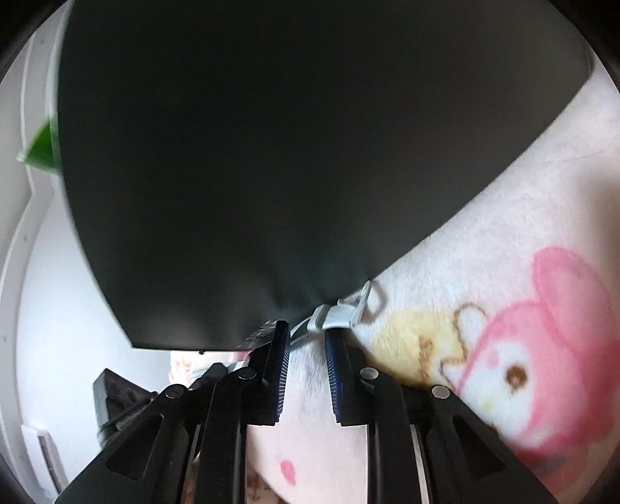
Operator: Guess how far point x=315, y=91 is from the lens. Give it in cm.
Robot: About 4.9 centimetres.
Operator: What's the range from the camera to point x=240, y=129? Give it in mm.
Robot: About 54 millimetres.
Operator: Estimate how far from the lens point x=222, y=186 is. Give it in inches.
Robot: About 2.6 inches.
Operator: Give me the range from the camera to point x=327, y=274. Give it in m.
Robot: About 0.110 metres.
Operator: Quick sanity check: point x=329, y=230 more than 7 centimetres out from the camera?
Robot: Yes.
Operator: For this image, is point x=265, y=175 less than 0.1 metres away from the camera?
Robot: Yes.
